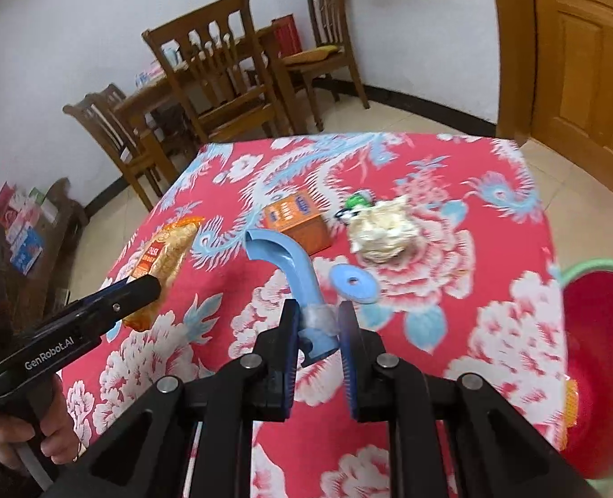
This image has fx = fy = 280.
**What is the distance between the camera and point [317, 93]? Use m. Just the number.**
2.089

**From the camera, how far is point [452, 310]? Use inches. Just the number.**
7.5

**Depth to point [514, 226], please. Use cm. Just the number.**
21.4

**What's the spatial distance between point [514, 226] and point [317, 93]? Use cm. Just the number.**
228.5

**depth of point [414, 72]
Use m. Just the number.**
1.246

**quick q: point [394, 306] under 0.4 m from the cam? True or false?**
true

